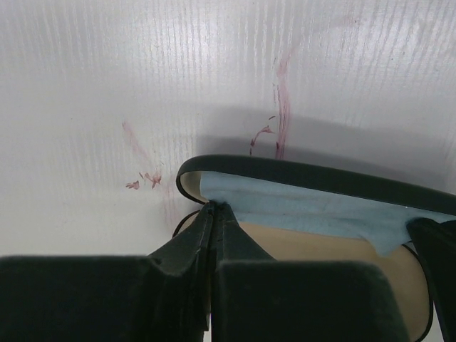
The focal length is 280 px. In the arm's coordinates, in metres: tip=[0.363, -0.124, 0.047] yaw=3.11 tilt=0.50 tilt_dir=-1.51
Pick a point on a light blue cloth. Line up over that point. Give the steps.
Light blue cloth: pixel (260, 202)
Where the gripper would land: (222, 185)
Offset right in the image: about 0.023 m
Offset up in the image: about -0.001 m
Image right, in the arm's axes = (cos(yaw), sin(yaw)) = (cos(3.11), sin(3.11)) = (-1.000, 0.032)
Image up, in the arm's axes = (-sin(yaw), cos(yaw)) = (-0.032, -1.000)
Move = offset right * image right + offset up * image up = 0.023 * (-1.000, 0.032) + (-0.001) * (-0.032, -1.000) = (-0.023, 0.002) m
Goal = tip + move = (0.363, -0.124) + (-0.023, 0.002) = (0.340, -0.122) m
Distance to move = sqrt((-0.023)^2 + 0.002^2) = 0.023 m
Lined up already (within 0.02 m)? 0.023 >= 0.02, so no
